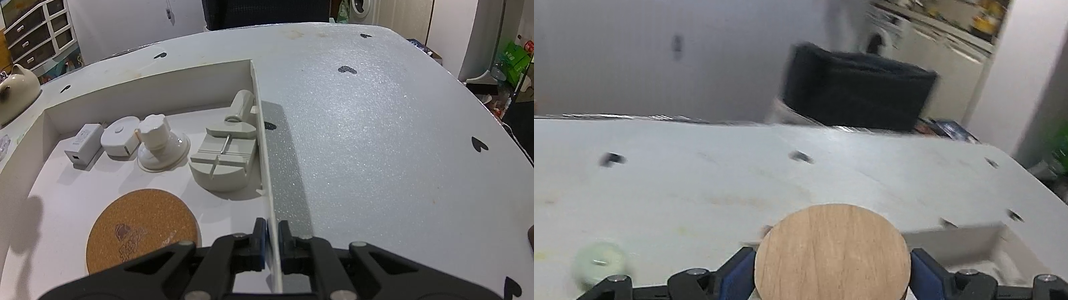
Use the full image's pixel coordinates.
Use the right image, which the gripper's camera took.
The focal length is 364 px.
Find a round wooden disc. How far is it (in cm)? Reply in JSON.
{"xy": [832, 272], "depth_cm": 12.2}
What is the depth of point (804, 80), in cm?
71.8
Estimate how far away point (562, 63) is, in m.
0.833
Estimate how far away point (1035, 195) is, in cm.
62.8
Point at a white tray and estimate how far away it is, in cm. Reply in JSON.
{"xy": [969, 239], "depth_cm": 38.4}
